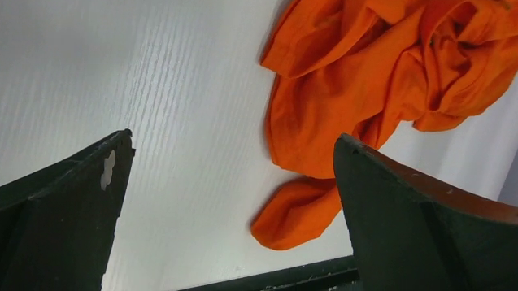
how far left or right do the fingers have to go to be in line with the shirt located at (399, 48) Should be 16.3 cm to the right.
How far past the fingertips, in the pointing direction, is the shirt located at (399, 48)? About 17.1 cm, forward only.
